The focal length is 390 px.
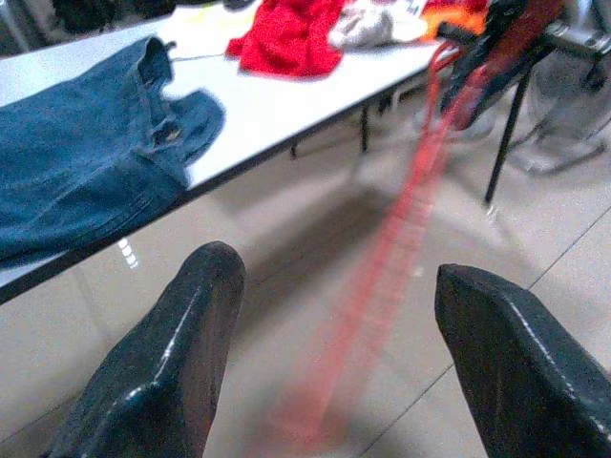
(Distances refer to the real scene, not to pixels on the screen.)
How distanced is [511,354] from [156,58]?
0.576 meters

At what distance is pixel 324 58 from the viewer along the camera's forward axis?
23.52 inches

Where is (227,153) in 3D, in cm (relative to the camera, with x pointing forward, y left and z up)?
(43.0, 9.3, 8.5)

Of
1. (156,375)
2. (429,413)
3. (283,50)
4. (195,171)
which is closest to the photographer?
(156,375)

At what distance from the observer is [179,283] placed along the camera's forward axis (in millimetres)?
75

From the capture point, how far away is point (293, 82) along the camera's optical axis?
22.71 inches

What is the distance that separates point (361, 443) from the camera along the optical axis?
2.744ft

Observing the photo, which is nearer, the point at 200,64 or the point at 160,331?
the point at 160,331

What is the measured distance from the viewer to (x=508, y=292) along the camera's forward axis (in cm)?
7.5

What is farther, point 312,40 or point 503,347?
point 312,40

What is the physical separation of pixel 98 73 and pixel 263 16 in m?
0.343

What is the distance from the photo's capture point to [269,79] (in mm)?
592

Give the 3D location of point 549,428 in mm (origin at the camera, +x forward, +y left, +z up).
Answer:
(58, -36, -30)

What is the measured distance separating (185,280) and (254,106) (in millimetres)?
483

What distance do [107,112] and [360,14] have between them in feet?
1.550

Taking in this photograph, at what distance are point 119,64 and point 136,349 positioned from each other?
20.45 inches

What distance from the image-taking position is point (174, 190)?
35.1 centimetres

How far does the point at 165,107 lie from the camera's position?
44.0 centimetres

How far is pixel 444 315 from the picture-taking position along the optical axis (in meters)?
0.095

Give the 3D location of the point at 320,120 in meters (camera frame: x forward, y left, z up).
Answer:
(0.478, -0.011, 0.134)

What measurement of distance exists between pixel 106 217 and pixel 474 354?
0.335 meters

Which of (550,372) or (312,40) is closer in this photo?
(550,372)

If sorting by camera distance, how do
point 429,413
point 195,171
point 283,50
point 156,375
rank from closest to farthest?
1. point 156,375
2. point 195,171
3. point 283,50
4. point 429,413
